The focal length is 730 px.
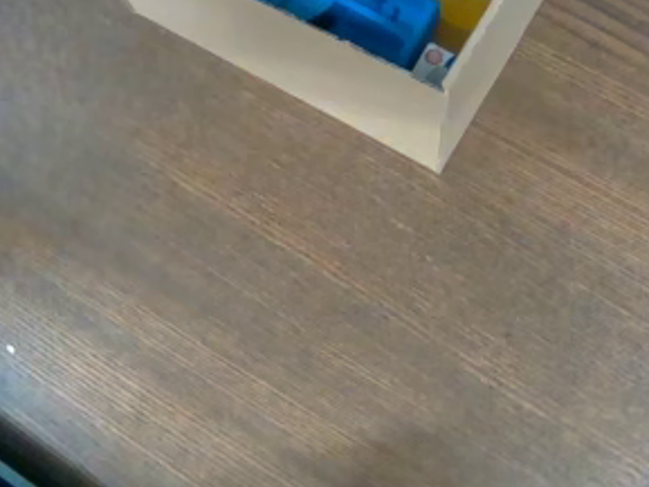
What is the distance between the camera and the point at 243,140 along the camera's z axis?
0.377 metres

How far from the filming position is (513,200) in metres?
0.353

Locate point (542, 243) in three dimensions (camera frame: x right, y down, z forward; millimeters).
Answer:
(105, 0, 347)

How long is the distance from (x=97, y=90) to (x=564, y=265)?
25.9 cm

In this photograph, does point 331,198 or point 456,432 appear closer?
point 456,432

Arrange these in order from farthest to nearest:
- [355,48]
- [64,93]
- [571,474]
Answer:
[64,93] > [571,474] > [355,48]

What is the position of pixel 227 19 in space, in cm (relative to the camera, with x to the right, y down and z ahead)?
(-4.2, -10.0, 32.1)

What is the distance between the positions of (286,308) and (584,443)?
151 mm

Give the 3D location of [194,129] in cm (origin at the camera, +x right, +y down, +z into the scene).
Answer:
(-6.8, -6.0, 38.2)

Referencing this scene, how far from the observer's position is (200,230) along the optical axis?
1.216ft

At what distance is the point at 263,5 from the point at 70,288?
181mm

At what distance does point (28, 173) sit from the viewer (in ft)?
1.277

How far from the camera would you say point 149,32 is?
1.304 ft

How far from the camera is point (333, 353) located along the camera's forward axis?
349 mm

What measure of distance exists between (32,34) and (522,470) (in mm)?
342

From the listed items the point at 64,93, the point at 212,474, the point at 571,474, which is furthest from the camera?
the point at 64,93

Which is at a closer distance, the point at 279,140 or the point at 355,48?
the point at 355,48

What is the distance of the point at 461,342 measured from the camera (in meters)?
0.343

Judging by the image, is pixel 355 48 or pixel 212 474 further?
pixel 212 474

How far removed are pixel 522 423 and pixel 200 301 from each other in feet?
0.534

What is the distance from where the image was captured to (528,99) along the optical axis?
36.2 centimetres

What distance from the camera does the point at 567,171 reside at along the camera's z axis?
1.156 ft

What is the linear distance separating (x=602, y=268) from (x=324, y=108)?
0.157 m
